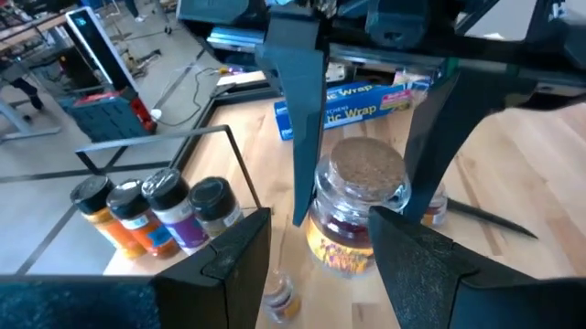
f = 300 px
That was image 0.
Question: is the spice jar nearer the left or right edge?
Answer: left

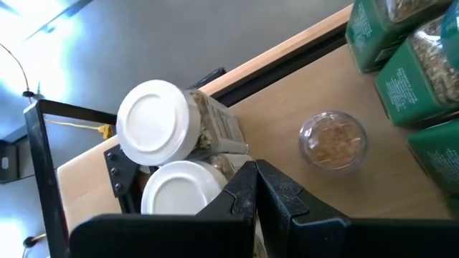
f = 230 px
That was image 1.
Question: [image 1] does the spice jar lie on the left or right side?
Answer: right

